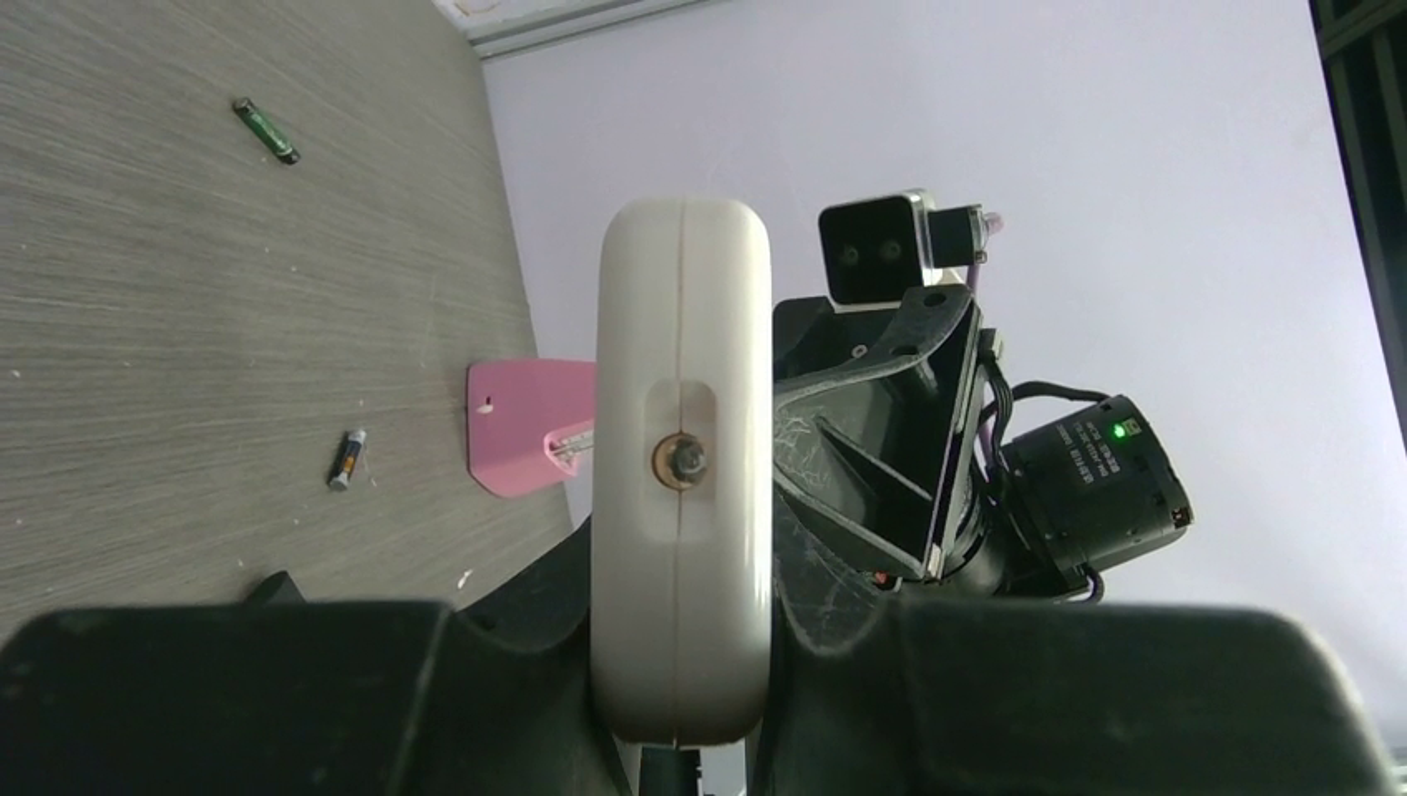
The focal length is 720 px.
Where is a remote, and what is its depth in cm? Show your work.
Location: (684, 332)
Edge pixels: (679, 745), (684, 199)
Size in pixels = sqrt((684 - 679)^2 + (745 - 199)^2) = 546 px
True size ≈ 5.6 cm
Depth = focal length * true size / size in pixels = 720 * 5.6 / 546 = 7.4 cm
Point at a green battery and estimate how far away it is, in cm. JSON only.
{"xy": [266, 130], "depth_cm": 40.9}
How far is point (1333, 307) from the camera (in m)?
0.771
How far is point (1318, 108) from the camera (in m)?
0.771
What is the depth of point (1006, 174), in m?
0.804
